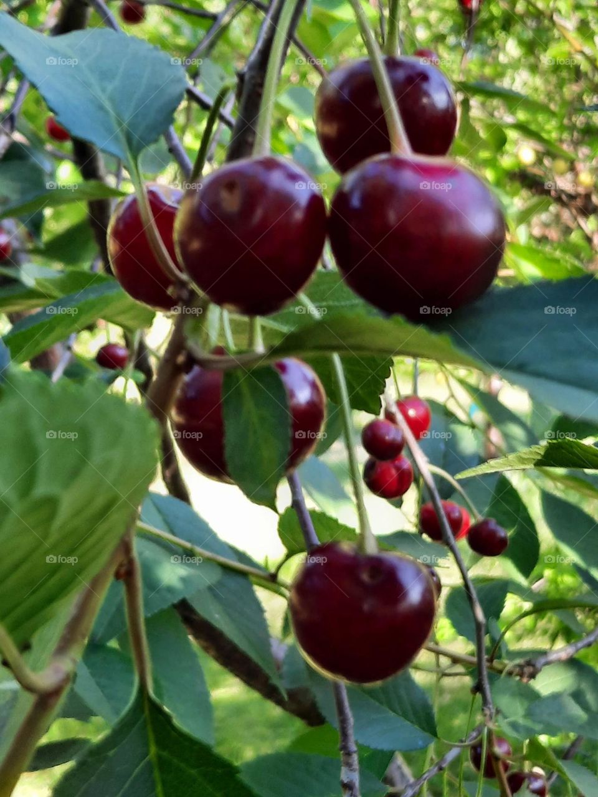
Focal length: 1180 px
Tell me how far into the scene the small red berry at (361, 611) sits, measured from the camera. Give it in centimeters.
17.3
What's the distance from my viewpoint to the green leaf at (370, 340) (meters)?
0.137
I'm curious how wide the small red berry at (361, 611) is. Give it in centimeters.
2.1
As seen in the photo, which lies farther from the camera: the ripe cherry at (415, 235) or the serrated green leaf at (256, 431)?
serrated green leaf
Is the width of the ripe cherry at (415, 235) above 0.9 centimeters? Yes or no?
yes
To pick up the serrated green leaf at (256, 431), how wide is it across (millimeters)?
9
